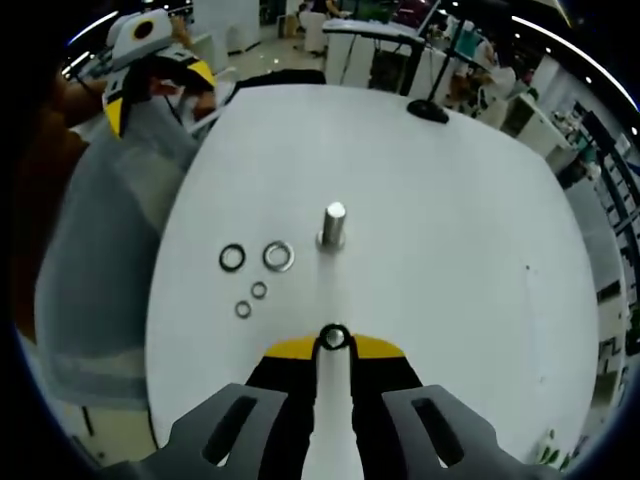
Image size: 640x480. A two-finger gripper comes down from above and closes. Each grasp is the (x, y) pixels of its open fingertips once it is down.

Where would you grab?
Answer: [[313, 242], [352, 215]]

